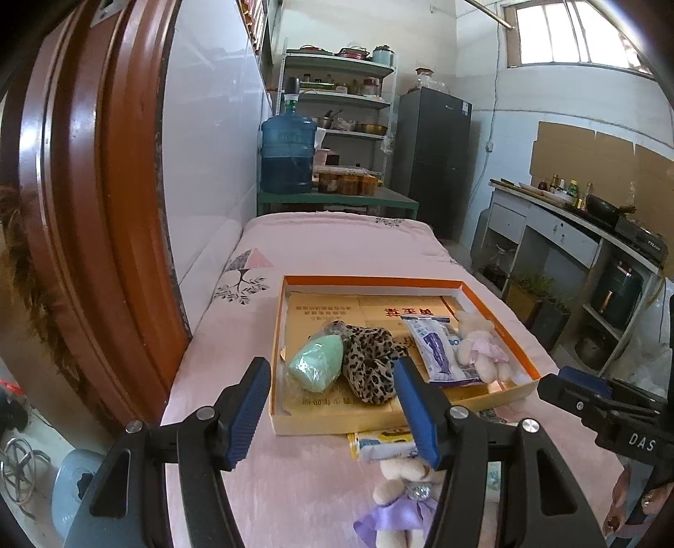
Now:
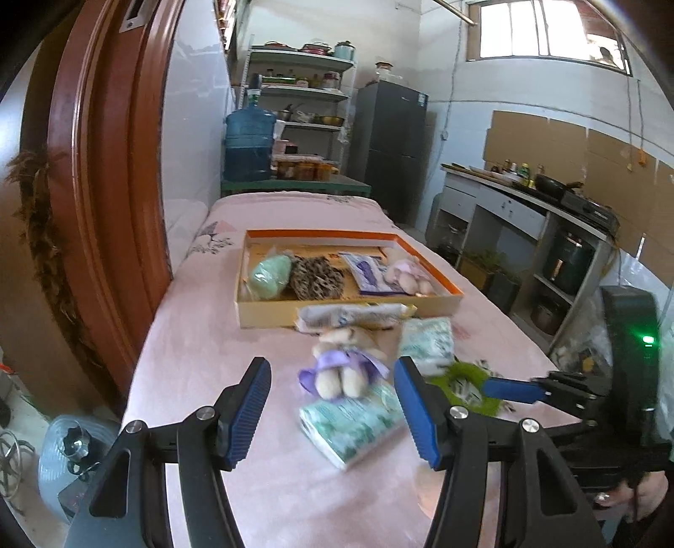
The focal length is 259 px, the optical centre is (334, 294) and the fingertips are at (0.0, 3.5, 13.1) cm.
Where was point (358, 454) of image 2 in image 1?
out of view
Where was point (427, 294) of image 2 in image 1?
[505, 382]
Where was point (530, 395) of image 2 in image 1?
out of view
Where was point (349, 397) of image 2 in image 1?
out of view
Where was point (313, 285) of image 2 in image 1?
[371, 374]
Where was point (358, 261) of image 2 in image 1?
[426, 331]
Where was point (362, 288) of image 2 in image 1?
[431, 374]
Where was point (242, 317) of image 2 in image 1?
[279, 427]
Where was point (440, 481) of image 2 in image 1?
out of view
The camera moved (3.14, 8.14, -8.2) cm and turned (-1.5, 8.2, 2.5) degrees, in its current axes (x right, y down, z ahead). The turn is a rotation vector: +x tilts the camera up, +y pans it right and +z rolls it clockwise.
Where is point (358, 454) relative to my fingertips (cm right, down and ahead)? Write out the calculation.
Match in image 1: out of view, so can't triangulate
Depth by eye ≈ 15.0 cm
Right of the camera ≈ 1.6 cm
Down from the camera ≈ 10.7 cm
From the fingertips = (right, down, depth) − fingertips = (1.6, 10.7, 15.0) − (0.0, 3.5, 13.1) = (1.6, 7.2, 1.9) cm
Would the fingertips close on that exact spot? no
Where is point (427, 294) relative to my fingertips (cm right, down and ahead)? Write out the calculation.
Match in image 1: (505, 382)
Lens distortion: too large to triangulate
Depth by eye ≈ 33.6 cm
Right of the camera ≈ 12.6 cm
Down from the camera ≈ 0.0 cm
From the fingertips = (right, down, depth) − fingertips = (12.6, 0.0, 33.6) − (0.0, 3.5, 13.1) = (12.6, -3.5, 20.5) cm
Would the fingertips close on that exact spot? no
